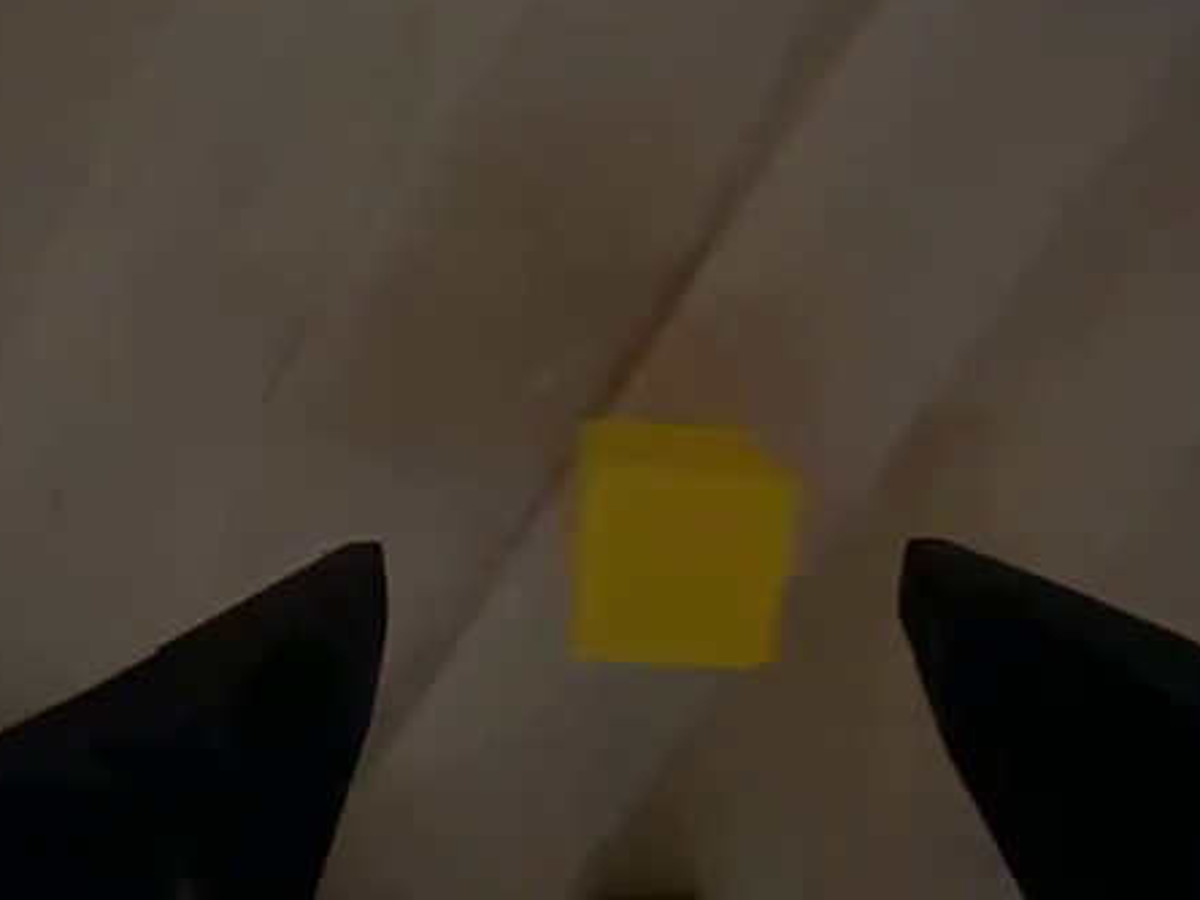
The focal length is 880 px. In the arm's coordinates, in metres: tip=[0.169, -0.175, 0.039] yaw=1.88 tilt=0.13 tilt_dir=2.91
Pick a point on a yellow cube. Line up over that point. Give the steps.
Yellow cube: at (685, 541)
Where the gripper would land: (639, 540)
Offset right in the image ≈ 0.007 m
Offset up in the image ≈ -0.001 m
Image right, in the arm's axes = (cos(yaw), sin(yaw)) = (cos(1.88), sin(1.88)) = (-0.304, 0.953)
Image up, in the arm's axes = (-sin(yaw), cos(yaw)) = (-0.953, -0.304)
Move = offset right · image right + offset up · image up = 0.007 · (-0.304, 0.953) + (-0.001) · (-0.953, -0.304) = (-0.001, 0.007) m
New position = tip + move = (0.169, -0.175) + (-0.001, 0.007) = (0.168, -0.168) m
Distance to move = √((-0.001)² + 0.007²) = 0.007 m
Already lined up (within 0.02 m)? 0.007 < 0.02, so yes
